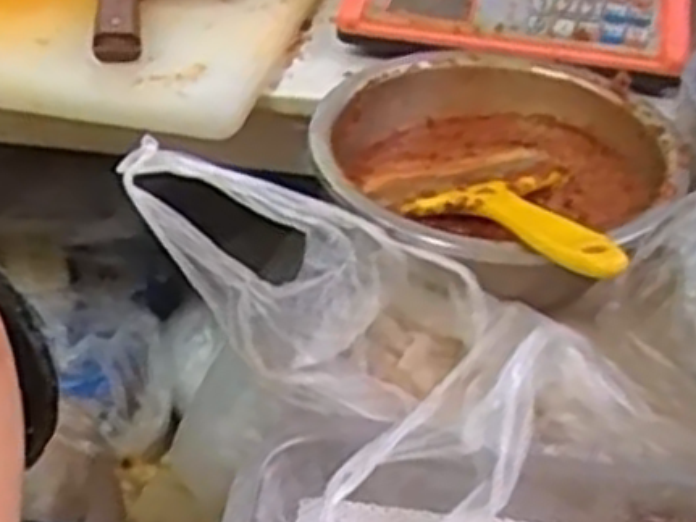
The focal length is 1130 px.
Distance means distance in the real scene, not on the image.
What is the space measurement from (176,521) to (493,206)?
0.689 meters

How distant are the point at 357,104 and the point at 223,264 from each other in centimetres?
18.6

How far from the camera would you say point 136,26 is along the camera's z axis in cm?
72.0

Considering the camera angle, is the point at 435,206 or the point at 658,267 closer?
the point at 658,267

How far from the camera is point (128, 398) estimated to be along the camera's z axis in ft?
3.605

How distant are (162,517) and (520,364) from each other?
758 millimetres

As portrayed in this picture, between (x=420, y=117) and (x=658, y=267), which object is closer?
(x=658, y=267)

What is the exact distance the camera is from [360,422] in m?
0.473

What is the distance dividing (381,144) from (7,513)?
360 mm

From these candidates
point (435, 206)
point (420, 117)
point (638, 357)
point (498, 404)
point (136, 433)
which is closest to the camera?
point (498, 404)

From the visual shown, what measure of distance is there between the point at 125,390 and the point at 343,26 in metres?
0.489

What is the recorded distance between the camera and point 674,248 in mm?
512

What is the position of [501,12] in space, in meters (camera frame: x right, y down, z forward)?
(0.102, -0.166, 0.745)

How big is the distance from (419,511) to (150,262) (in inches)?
30.57

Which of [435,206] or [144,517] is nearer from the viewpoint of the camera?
[435,206]

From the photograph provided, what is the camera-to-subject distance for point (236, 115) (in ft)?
2.236

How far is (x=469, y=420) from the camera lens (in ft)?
1.498

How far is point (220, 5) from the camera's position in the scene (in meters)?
0.780

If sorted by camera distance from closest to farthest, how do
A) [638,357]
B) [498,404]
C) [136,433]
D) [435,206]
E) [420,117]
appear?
[498,404] < [638,357] < [435,206] < [420,117] < [136,433]

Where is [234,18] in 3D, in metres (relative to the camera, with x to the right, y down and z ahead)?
(-0.077, -0.165, 0.762)

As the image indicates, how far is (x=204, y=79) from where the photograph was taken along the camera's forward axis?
693 mm

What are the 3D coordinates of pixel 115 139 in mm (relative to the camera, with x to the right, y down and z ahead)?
(-143, -74, 691)

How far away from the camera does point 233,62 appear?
716mm
